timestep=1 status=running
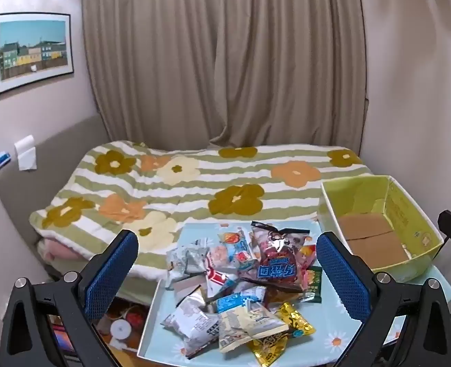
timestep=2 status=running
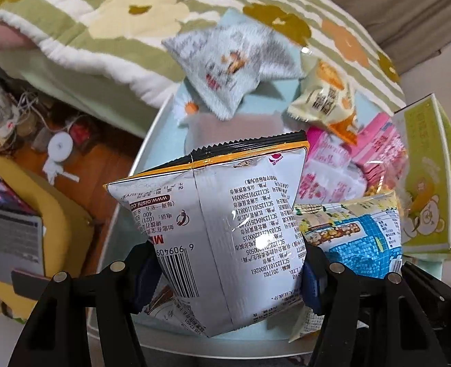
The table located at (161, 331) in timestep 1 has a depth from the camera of 0.3 m.
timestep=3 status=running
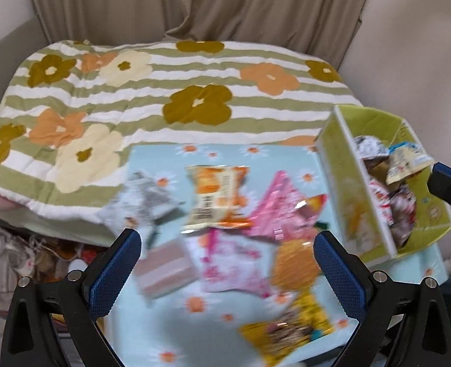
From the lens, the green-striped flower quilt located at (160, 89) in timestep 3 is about 0.8 m away.
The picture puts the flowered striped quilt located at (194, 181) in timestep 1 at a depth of 1.2 m.
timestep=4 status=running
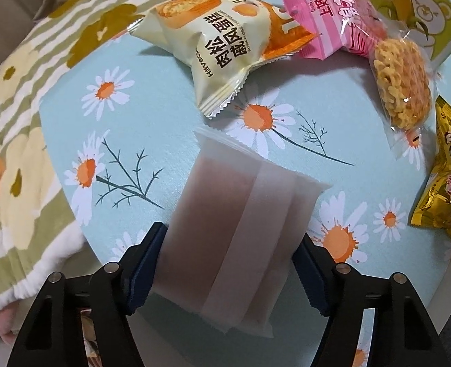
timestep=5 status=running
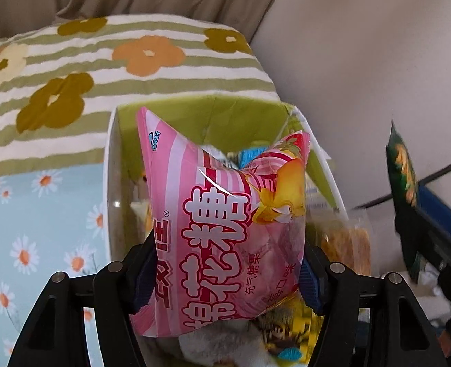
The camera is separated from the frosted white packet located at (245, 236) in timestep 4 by 0.1 m.
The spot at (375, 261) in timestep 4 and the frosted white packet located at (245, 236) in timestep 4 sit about 0.1 m from each other.
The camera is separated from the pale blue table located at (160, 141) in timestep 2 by 0.2 m.
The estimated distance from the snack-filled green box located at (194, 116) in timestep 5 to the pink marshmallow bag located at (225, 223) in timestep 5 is 0.2 m.
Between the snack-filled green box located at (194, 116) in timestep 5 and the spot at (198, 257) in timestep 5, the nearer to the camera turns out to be the spot at (198, 257) in timestep 5.
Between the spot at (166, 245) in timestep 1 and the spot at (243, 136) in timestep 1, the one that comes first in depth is the spot at (166, 245) in timestep 1.
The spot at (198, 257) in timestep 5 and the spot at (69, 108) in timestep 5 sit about 0.7 m from each other.
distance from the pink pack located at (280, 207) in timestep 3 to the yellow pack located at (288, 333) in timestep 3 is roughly 0.2 m
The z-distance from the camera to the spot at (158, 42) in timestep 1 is 1.3 m.
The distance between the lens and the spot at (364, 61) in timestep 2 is 0.7 m.
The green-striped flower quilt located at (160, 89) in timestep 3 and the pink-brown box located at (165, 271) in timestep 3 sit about 0.8 m from each other.
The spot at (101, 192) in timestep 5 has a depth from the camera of 0.3 m.
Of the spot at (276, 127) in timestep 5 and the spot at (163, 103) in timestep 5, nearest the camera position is the spot at (163, 103) in timestep 5.
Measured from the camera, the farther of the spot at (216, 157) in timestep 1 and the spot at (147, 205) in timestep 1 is the spot at (216, 157) in timestep 1.
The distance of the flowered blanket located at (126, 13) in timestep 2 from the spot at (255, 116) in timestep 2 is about 0.5 m.
